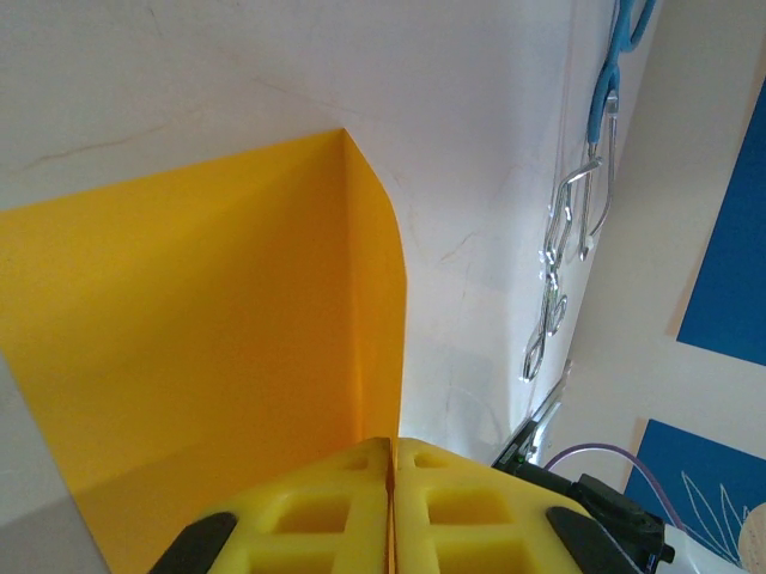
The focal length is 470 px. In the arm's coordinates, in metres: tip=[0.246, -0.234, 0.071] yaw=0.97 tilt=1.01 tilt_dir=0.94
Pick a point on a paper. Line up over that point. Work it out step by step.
Paper: at (217, 348)
Going straight down, the gripper lands at: (206, 372)
Error right in the image ≈ 0.004 m
Error up in the image ≈ 0.005 m
Image right, in the arm's axes = (cos(yaw), sin(yaw)) = (cos(0.97), sin(0.97)) = (0.565, 0.825)
Image up, in the arm's axes = (-sin(yaw), cos(yaw)) = (-0.825, 0.565)
Move = error right · image right + error up · image up = 0.004 · (0.565, 0.825) + 0.005 · (-0.825, 0.565) = (-0.002, 0.006) m
Target = tip + move = (0.246, -0.234) + (-0.002, 0.006) = (0.244, -0.228) m
Length of the move = √((-0.002)² + 0.006²) = 0.006 m
Lined up to begin with (within 0.02 m)? 0.006 < 0.02, so yes
